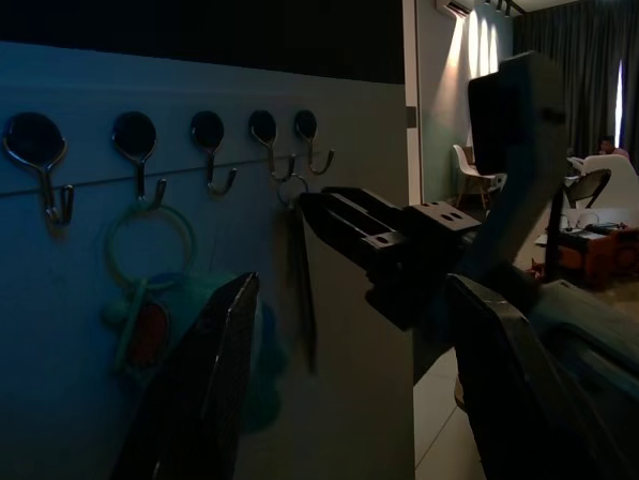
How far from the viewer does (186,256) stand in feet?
0.698

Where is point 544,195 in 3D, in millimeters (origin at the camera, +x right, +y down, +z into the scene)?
(88, -17, 168)

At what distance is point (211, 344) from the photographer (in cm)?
7.8

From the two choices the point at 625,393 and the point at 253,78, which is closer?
the point at 625,393

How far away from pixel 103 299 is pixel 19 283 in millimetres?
32

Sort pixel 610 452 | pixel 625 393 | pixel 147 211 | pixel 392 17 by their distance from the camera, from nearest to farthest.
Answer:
1. pixel 610 452
2. pixel 625 393
3. pixel 147 211
4. pixel 392 17

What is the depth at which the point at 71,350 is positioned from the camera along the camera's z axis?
16.8 centimetres

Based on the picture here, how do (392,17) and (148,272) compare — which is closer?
(148,272)

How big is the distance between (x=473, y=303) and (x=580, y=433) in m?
0.034

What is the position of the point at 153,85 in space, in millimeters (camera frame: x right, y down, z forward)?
(-78, -72, 200)

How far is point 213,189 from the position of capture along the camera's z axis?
228 mm

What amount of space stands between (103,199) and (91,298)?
0.041 metres

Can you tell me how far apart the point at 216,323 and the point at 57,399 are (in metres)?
0.123

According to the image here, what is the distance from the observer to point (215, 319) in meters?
0.084

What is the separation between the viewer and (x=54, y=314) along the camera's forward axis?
16.2cm

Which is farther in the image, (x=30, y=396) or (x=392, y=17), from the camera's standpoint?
(x=392, y=17)

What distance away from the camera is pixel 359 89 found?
354mm

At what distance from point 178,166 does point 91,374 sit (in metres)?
0.100

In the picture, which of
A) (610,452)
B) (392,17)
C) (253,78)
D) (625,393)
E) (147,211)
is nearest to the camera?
(610,452)

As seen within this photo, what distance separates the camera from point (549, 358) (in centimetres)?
7.5

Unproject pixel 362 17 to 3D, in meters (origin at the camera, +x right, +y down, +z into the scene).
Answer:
(0.036, -0.185, 0.355)

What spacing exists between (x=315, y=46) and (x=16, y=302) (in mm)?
243

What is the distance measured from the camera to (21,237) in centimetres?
15.3
